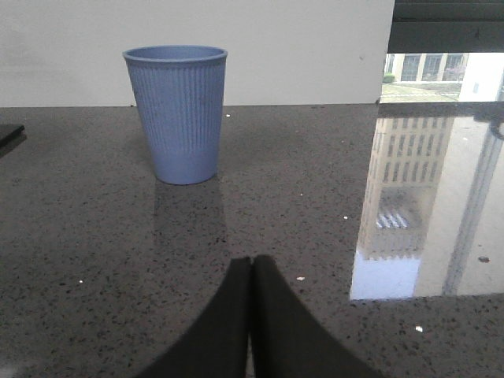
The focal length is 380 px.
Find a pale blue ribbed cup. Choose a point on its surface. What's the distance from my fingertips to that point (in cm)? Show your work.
Where the fingertips would meet: pixel (257, 285), depth ≈ 11.7 cm
Pale blue ribbed cup: pixel (177, 79), depth ≈ 28.3 cm
Ahead = object depth - fingertip depth = 28.3 - 11.7 = 16.6 cm
Right of the fingertips ≈ -5.7 cm
Down from the fingertips ≈ -10.6 cm
Distance = √(ahead² + right² + down²) = √(16.6² + (-5.7)² + (-10.6)²) = 20.5 cm
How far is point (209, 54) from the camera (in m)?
0.339
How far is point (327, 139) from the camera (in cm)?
44.3
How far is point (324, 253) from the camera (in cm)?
25.0
